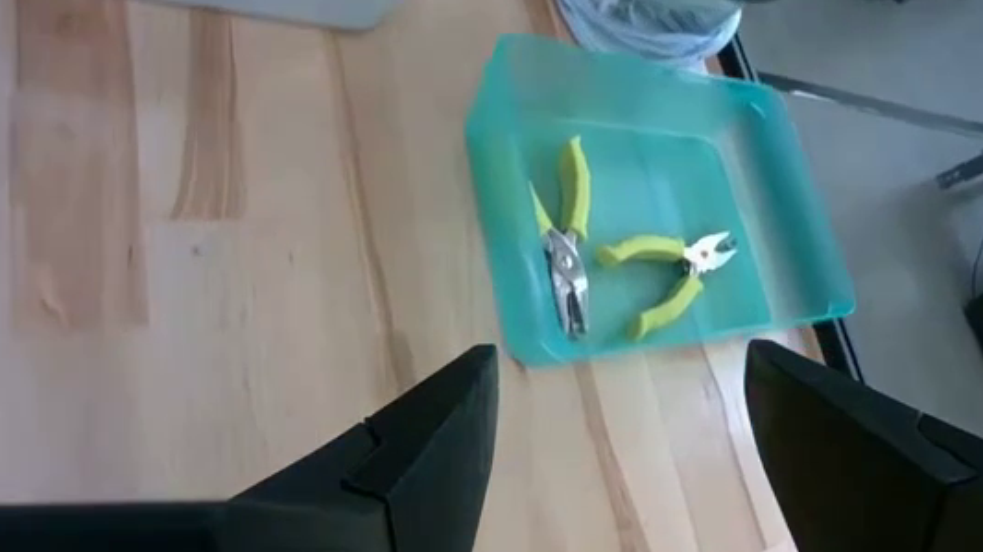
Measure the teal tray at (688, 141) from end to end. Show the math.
True span ≈ 19.2 cm
Edges: (633, 57), (681, 343)
Span in pixels = √((681 − 633)² + (343 − 57)²) = 290 px
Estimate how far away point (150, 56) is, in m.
0.293
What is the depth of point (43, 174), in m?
0.253
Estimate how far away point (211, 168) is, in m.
0.290
